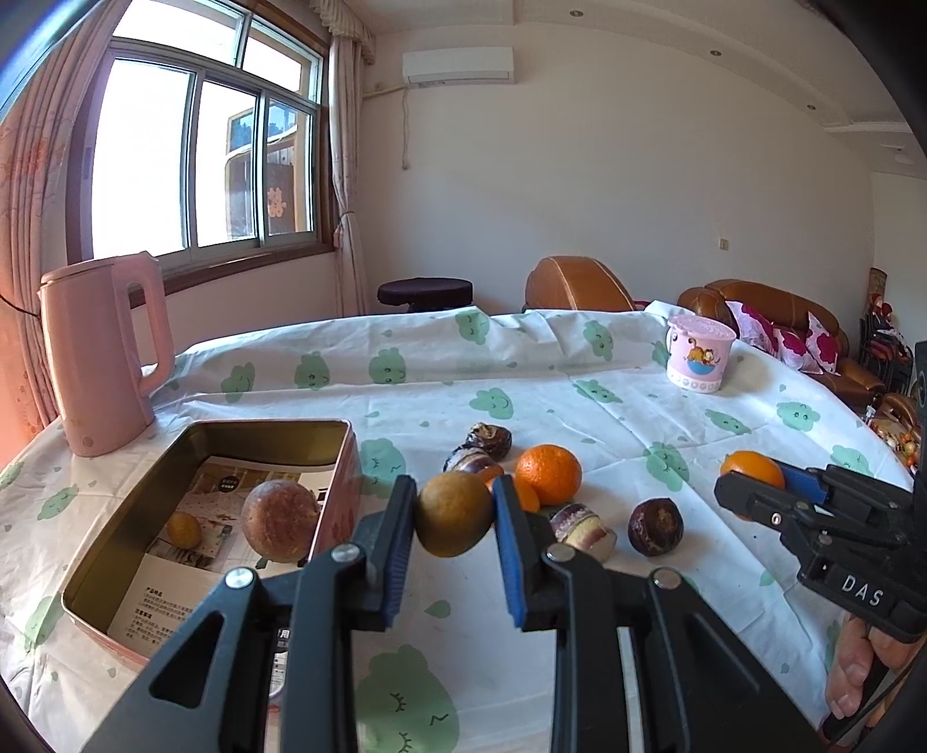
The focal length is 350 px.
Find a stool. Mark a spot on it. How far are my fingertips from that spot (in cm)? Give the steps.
Where the fingertips would meet: at (452, 488), depth ≈ 13.1 cm
Stool: at (426, 293), depth ≈ 200.8 cm
Forward = object depth - fingertip depth = 200.8 - 13.1 = 187.7 cm
Right of the fingertips ≈ -15.7 cm
Down from the fingertips ≈ -63.4 cm
Distance = √(forward² + right² + down²) = √(187.7² + (-15.7)² + (-63.4)²) = 198.7 cm
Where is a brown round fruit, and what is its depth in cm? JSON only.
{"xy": [281, 511], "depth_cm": 16.7}
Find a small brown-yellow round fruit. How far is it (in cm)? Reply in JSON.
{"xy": [455, 503], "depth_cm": 10.4}
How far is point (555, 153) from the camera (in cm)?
199.3
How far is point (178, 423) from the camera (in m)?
0.317
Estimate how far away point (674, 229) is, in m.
2.075
